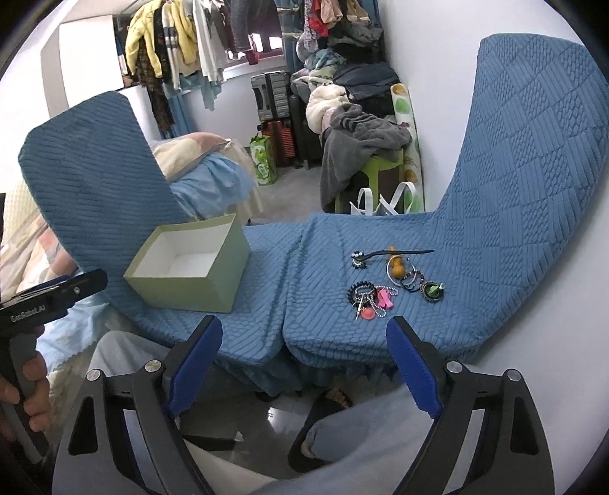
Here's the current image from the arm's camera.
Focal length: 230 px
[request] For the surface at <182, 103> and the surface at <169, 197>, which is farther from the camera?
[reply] The surface at <182, 103>
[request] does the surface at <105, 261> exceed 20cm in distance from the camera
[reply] Yes
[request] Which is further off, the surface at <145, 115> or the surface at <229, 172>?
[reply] The surface at <145, 115>
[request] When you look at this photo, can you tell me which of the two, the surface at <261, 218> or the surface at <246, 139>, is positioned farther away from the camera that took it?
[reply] The surface at <246, 139>
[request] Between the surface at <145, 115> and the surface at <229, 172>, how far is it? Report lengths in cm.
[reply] 209cm
